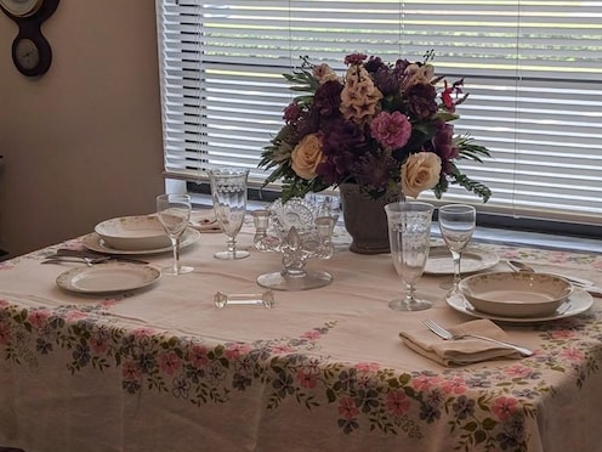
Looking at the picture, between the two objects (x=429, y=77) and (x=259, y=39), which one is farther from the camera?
(x=259, y=39)

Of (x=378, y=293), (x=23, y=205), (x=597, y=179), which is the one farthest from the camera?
(x=23, y=205)

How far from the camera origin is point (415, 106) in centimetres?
208

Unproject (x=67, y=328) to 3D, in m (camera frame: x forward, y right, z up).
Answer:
(1.83, -0.40, -0.18)

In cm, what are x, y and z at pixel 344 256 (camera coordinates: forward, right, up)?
(217, 9, -6)

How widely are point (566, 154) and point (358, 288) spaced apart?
87 cm

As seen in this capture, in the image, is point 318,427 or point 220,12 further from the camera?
point 220,12

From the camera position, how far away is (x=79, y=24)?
3279 mm

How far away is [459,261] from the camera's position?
1.96m

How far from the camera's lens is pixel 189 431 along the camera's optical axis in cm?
172

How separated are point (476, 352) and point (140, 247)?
0.88m

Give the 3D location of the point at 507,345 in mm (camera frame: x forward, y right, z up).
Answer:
(1599, 308, -178)

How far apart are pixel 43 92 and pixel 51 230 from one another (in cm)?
46

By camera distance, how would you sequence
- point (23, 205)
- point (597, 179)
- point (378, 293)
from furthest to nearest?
point (23, 205), point (597, 179), point (378, 293)

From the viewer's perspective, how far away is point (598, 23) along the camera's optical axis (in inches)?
97.2

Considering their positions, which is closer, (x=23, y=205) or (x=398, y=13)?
(x=398, y=13)

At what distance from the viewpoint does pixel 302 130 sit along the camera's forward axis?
2.13 metres

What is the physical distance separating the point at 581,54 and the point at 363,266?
2.69 feet

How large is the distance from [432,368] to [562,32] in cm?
123

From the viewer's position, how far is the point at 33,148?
353 cm

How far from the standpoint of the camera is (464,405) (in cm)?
146

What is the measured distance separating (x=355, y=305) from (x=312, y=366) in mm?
285

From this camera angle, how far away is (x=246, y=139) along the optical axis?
309cm
